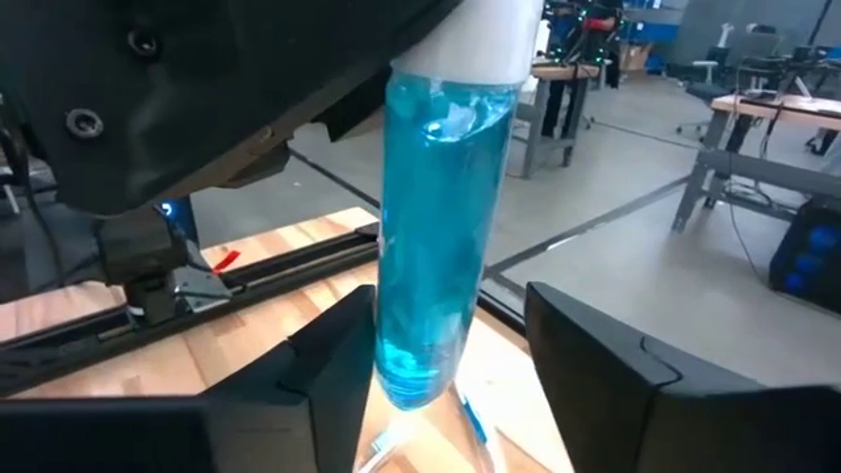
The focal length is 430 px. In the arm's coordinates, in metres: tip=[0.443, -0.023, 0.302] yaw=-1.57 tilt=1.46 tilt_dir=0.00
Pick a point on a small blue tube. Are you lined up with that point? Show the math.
Small blue tube: pixel (427, 250)
Spot straight below the gripper: below the picture
Offset right in the picture ≈ -0.009 m
Offset up in the picture ≈ -0.026 m, after correcting for the viewing angle (in raw pixels, the point is above the landing spot)
Picture right, in the arm's axes = (cos(yaw), sin(yaw)) = (cos(-1.57), sin(-1.57)) = (0.001, -1.000)
Picture up, in the arm's axes = (-sin(yaw), cos(yaw)) = (1.000, 0.001)
Move = offset right · picture right + offset up · picture up = -0.009 · (0.001, -1.000) + (-0.026) · (1.000, 0.001) = (-0.026, 0.009) m
Goal = tip + move = (0.443, -0.023) + (-0.026, 0.009) = (0.417, -0.014) m
Distance to move = √((-0.026)² + 0.009²) = 0.028 m
Lined up (within 0.02 m)? 0.028 ≥ 0.02, so no
